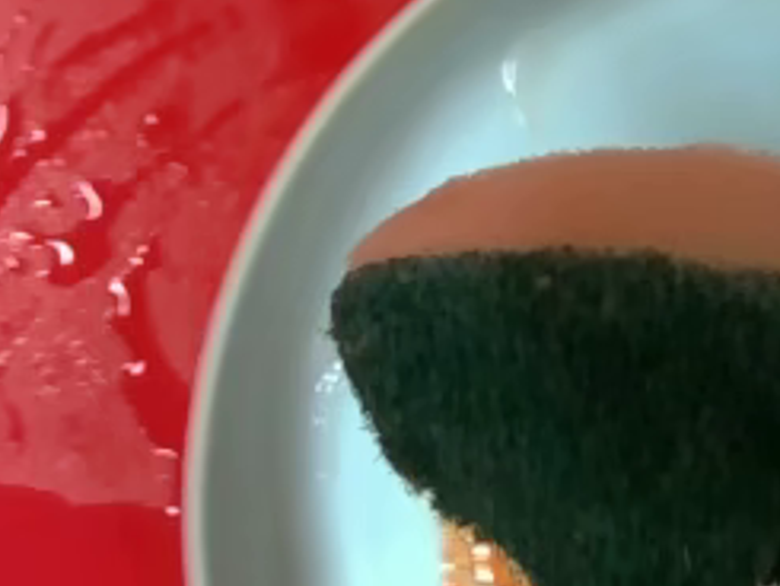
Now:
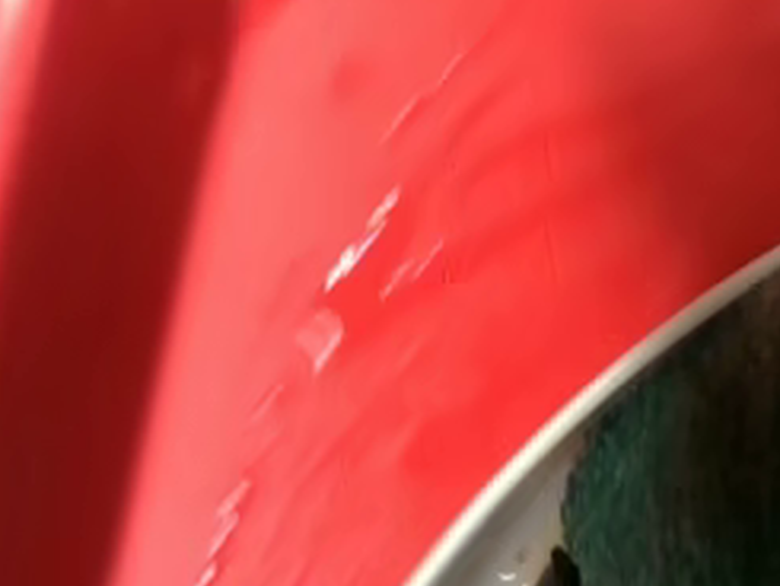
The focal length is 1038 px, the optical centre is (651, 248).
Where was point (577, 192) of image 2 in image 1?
[125, 75]
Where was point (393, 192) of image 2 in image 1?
[4, 100]
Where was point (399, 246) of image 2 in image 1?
[17, 133]
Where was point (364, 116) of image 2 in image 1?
out of view
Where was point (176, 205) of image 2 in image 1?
out of view
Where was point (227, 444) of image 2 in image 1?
out of view
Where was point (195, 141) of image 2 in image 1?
out of view
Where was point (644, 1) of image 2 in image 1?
out of view
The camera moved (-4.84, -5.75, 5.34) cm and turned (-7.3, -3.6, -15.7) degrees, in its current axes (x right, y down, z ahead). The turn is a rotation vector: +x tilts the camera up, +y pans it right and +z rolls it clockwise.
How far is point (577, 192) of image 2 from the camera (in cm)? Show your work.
In image 1: (125, 75)
Lens distortion: small
Corrected for the turn = (125, 75) rotated by (7.3, 3.6, 15.7) degrees = (270, -187)
Parallax in y = -187 - 192 = -379 px
Pixels from centre = -187 - 248 = -435 px
Depth = (focal length × move down - pixels from centre × move ahead) / parallax = (1038 × (-5.75) - (-435) × 5.34) / (-379) = (-5968.5 - (-2322.9)) / (-379) = -3645.6 / (-379) = 9.6 cm
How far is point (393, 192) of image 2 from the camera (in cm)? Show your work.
In image 1: (4, 100)
Lens distortion: small
Corrected for the turn = (4, 100) rotated by (7.3, 3.6, 15.7) degrees = (150, -192)
Parallax in y = -192 - 192 = -384 px
Pixels from centre = -192 - 248 = -440 px
Depth = (focal length × move down - pixels from centre × move ahead) / parallax = (1038 × (-5.75) - (-440) × 5.34) / (-384) = (-5968.5 - (-2349.6)) / (-384) = -3618.9 / (-384) = 9.4 cm
